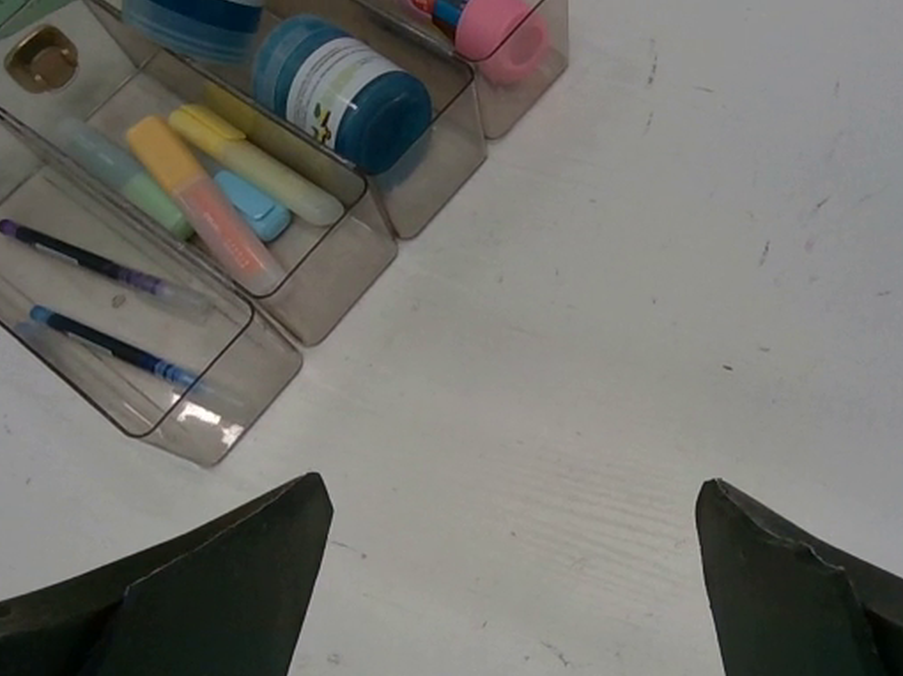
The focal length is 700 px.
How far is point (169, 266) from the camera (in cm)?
38.8
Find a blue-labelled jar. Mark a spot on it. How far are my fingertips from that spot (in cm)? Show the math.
Where the fingertips would meet: pixel (511, 494), depth ~ 14.9 cm
Blue-labelled jar: pixel (317, 75), depth ~ 33.8 cm
Forward = object depth - fingertip depth = 33.8 - 14.9 = 18.9 cm
Right of the fingertips ~ -10.3 cm
Down from the fingertips ~ -18.5 cm
Distance = sqrt(forward**2 + right**2 + down**2) = sqrt(18.9**2 + (-10.3)**2 + (-18.5)**2) = 28.4 cm
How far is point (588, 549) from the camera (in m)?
0.327
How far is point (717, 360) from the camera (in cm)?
35.1
